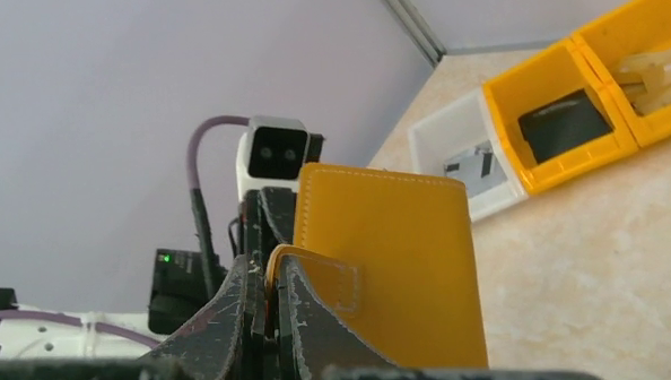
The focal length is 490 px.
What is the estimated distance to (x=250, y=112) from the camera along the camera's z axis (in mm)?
825

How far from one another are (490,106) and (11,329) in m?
0.60

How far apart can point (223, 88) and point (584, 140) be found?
52.7 centimetres

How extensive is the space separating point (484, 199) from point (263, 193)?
1.243 feet

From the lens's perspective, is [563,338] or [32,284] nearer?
[563,338]

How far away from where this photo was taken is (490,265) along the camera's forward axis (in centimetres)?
61.8

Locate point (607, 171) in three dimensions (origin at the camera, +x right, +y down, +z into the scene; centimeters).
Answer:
(31.2, -2.1, 59.8)

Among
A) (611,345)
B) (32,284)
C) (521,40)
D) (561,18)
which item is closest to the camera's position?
(611,345)

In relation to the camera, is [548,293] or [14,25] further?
[14,25]

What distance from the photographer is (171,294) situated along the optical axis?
0.38 meters

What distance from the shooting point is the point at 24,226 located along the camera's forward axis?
65.7 cm

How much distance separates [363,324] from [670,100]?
0.56m

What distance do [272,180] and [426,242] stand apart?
188mm

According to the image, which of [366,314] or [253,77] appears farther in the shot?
[253,77]

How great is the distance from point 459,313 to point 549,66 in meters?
0.58

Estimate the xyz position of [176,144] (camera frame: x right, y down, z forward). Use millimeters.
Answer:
(-256, -73, 763)

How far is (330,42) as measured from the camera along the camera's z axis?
891mm

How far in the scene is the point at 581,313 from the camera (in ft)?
1.70

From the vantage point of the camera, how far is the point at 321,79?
0.89m

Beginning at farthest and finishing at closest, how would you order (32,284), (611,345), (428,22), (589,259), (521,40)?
1. (428,22)
2. (521,40)
3. (32,284)
4. (589,259)
5. (611,345)

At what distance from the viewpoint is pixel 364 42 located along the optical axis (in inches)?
36.66

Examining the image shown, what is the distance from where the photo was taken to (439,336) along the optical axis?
18.0cm

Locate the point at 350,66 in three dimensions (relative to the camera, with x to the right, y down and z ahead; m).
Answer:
(0.025, -0.230, 0.923)
